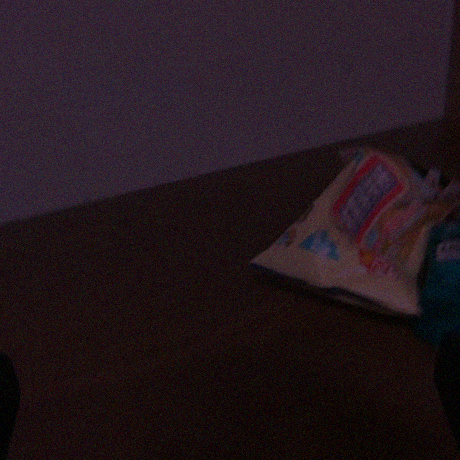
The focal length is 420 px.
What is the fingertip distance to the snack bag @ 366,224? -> about 30.3 cm
